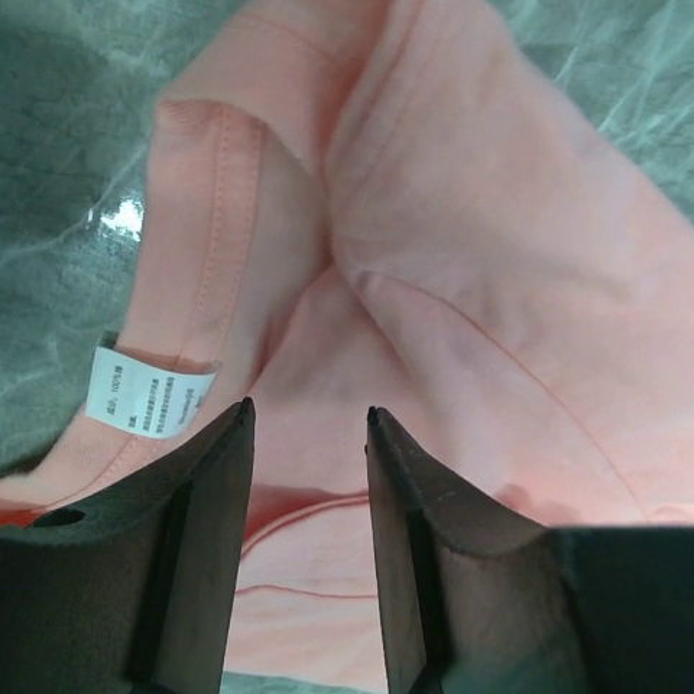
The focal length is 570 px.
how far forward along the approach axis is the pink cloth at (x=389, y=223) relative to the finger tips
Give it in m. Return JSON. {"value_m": 0.046}
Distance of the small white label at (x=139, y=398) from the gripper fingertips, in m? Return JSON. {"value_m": 0.057}
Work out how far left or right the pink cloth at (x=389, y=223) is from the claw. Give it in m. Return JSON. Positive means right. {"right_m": 0.021}
